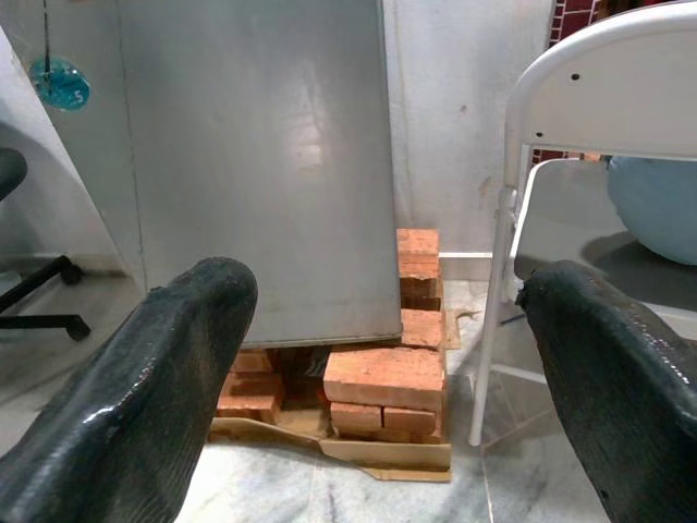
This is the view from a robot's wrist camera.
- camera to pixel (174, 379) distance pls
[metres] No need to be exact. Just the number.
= 0.07
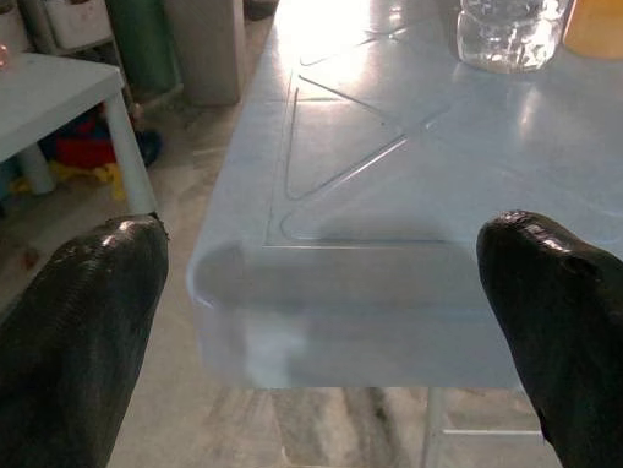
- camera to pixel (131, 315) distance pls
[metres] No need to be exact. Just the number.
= 0.08
